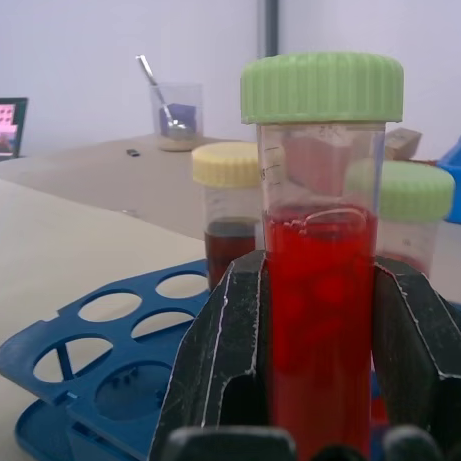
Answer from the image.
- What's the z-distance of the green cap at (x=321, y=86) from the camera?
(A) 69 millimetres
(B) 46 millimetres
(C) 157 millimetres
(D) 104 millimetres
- (A)
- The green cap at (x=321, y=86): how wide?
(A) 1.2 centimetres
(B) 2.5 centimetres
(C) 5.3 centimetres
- (A)
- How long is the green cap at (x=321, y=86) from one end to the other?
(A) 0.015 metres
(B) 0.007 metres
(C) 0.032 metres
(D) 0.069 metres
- (C)
